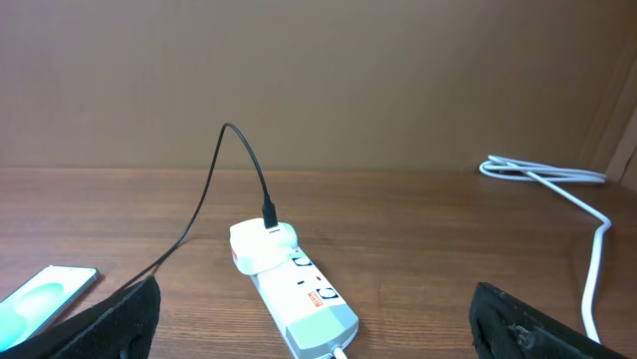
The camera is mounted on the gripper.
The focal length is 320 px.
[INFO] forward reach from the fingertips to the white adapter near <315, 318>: 137 mm.
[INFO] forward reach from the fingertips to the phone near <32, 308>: 161 mm.
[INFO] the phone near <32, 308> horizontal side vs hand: Left.
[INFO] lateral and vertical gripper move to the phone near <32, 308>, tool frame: Left by 281 mm and down by 178 mm.
